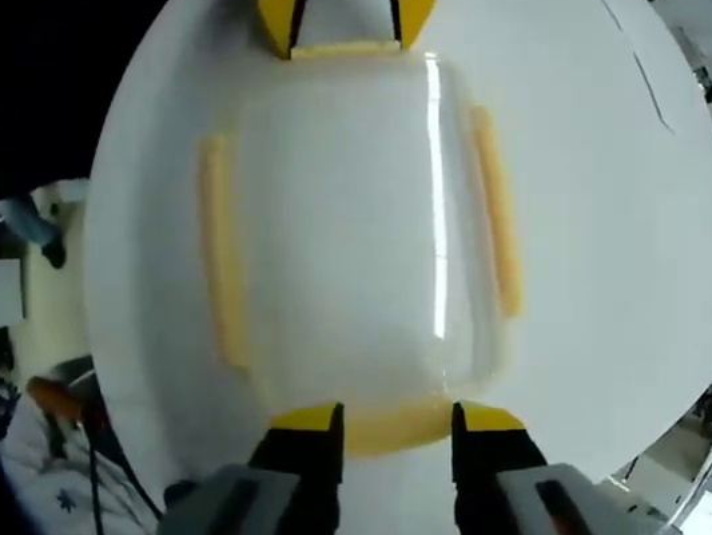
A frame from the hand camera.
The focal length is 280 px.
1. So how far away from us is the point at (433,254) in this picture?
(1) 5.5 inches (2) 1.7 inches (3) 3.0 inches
1
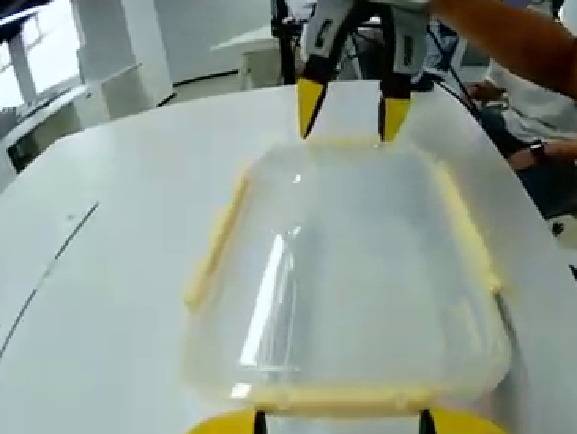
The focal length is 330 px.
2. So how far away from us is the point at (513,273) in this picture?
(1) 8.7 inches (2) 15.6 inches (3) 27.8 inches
1
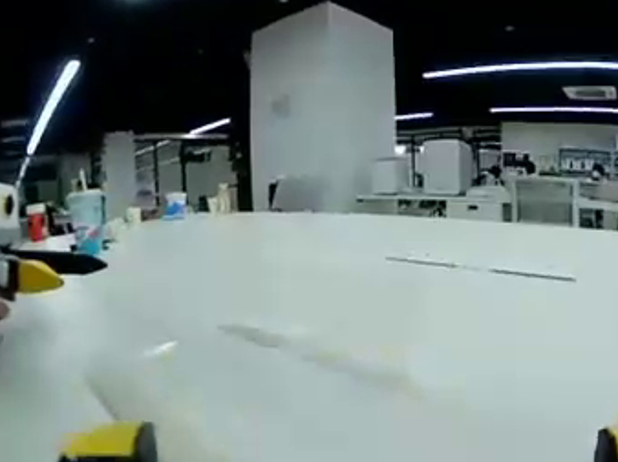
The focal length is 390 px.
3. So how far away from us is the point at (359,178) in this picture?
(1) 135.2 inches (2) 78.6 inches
1
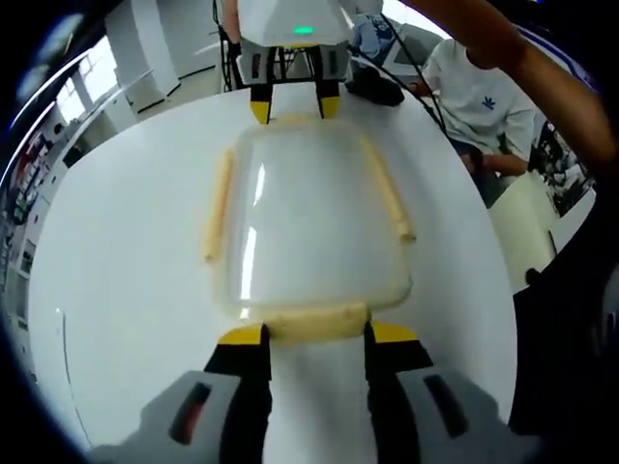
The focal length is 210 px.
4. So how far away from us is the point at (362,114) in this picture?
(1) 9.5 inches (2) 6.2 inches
1
